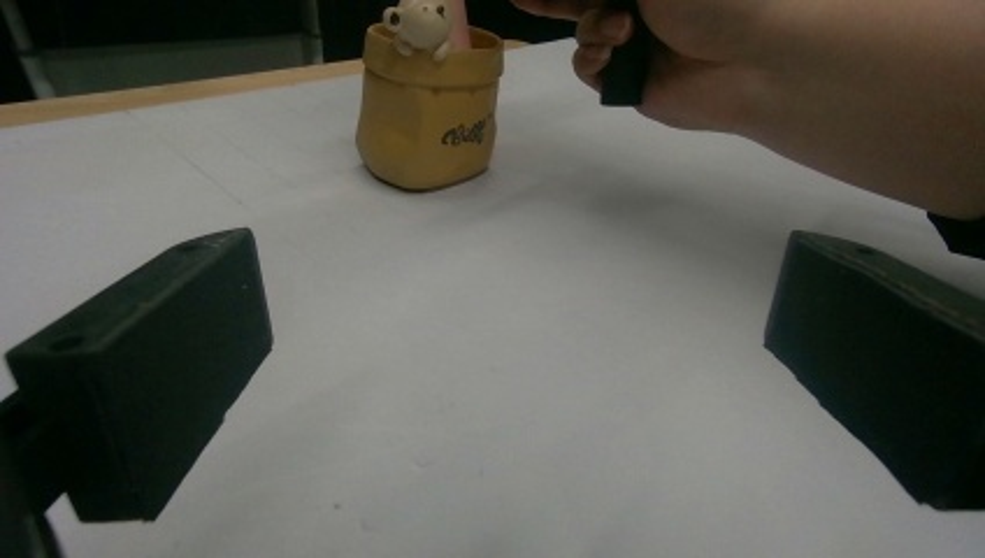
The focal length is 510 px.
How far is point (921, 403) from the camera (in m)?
0.06
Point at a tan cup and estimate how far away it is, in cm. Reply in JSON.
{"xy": [428, 108], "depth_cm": 26.5}
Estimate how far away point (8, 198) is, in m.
0.24
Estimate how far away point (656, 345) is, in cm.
21.4
